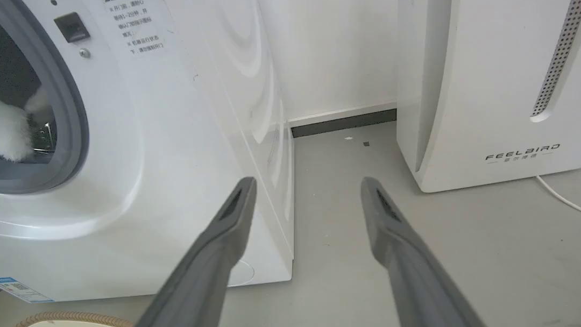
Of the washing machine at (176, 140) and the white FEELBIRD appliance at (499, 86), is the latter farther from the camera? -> yes
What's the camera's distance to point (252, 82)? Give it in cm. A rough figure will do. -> approx. 46 cm
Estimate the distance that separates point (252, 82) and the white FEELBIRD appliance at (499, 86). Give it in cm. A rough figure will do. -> approx. 40 cm
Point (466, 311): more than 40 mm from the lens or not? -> yes
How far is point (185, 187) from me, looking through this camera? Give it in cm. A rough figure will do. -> approx. 34 cm
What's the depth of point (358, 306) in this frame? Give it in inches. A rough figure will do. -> approx. 18 in
